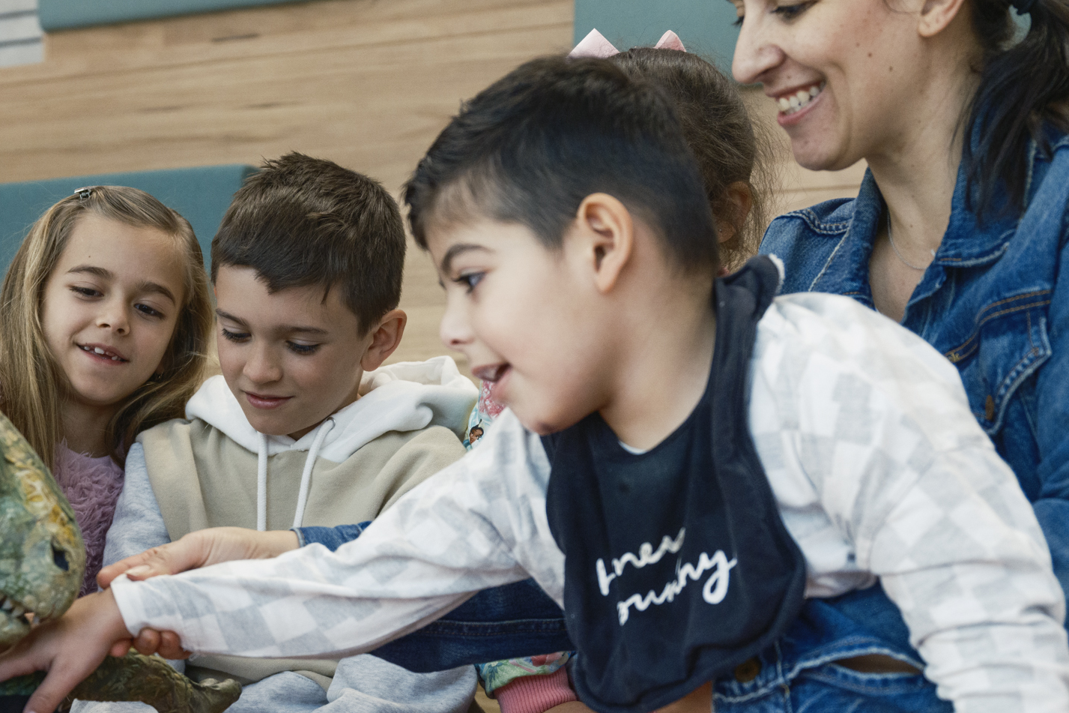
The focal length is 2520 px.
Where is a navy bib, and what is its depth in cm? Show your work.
Pixel: (673, 531)
Opposite edges: (634, 709), (750, 263)
Apparent size = sqrt((750 - 634)^2 + (709 - 263)^2) = 461 px
Physical size ≈ 27.3 cm
Distance = focal length * physical size / apparent size = 2520 * 27.3 / 461 = 149.2 cm
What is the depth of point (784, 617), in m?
1.45
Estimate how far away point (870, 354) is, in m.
1.44
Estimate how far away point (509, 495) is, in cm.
162.0
